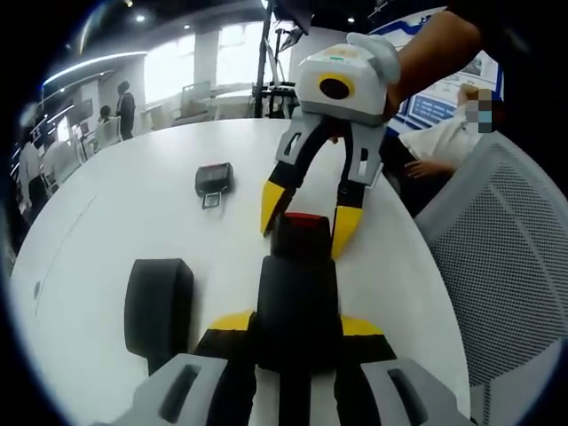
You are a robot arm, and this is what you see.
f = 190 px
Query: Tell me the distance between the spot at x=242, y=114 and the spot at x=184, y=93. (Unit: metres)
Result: 1.267 m
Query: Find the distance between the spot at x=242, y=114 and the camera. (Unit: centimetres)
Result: 173.9 cm
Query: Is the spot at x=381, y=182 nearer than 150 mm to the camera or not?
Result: Nope
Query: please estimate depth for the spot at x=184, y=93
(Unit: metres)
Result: 1.862 m
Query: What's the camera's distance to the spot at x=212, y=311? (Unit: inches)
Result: 4.9 in
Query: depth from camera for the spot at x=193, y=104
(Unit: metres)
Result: 1.964 m
